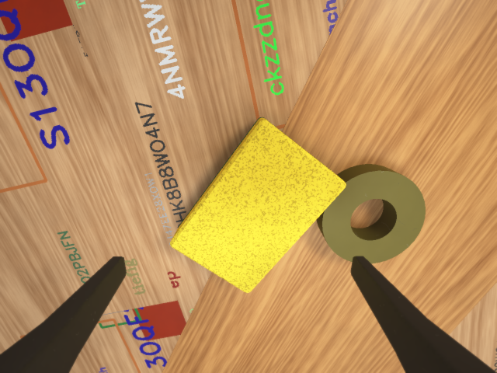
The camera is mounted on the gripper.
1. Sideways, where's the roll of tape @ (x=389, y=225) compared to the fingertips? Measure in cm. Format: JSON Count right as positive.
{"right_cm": 10.7}
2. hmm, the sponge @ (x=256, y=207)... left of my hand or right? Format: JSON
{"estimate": "right"}
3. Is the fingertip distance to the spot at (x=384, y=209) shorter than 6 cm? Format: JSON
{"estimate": false}
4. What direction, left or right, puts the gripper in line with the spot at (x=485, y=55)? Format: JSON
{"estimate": "right"}
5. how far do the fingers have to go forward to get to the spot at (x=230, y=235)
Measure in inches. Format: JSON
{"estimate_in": 2.0}
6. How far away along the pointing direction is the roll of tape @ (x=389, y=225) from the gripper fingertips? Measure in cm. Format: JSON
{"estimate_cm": 6.2}
